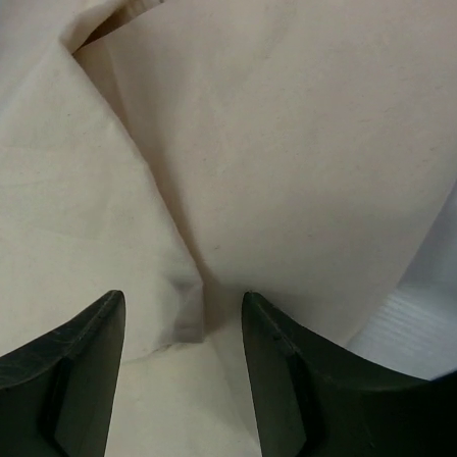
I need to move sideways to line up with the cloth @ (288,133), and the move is 1.7 inches right.
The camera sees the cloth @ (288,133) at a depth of 5.9 inches.
